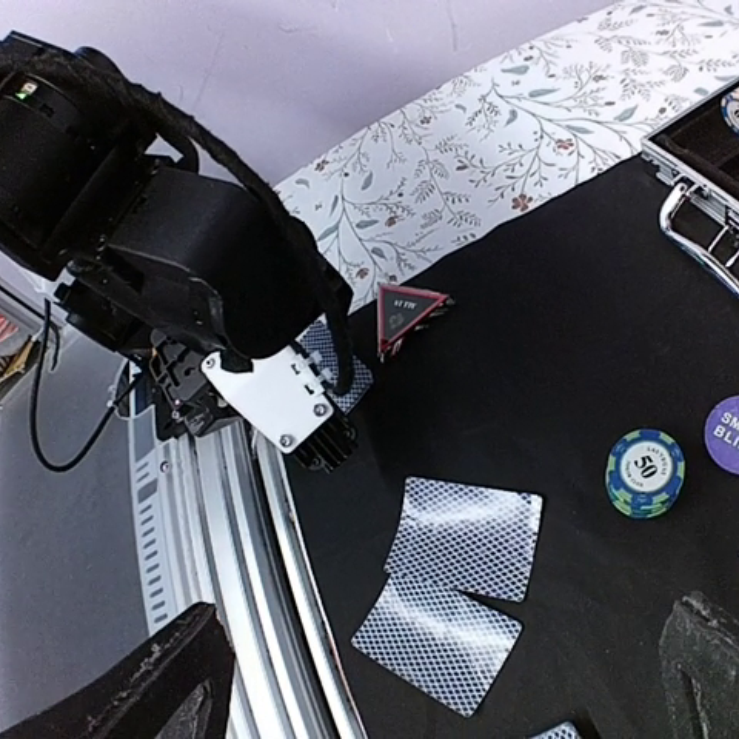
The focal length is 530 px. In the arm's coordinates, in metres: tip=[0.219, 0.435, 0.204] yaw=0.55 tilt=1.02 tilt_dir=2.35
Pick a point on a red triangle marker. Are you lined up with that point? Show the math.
Red triangle marker: pixel (404, 307)
Spot straight below the gripper: (572, 637)
Error right in the image ~ -0.092 m
Error up in the image ~ 0.229 m
Image right, in the arm's axes = (cos(yaw), sin(yaw)) = (cos(0.55), sin(0.55)) = (0.853, 0.523)
Image up, in the arm's axes = (-sin(yaw), cos(yaw)) = (-0.523, 0.853)
Move = error right * image right + error up * image up = -0.092 * (0.853, 0.523) + 0.229 * (-0.523, 0.853) = (-0.198, 0.147) m
Target = tip + move = (0.219, 0.435) + (-0.198, 0.147) = (0.021, 0.582) m
Length of the move = sqrt((-0.198)**2 + 0.147**2) = 0.247 m
Lined up (within 0.02 m)? 0.247 >= 0.02, so no
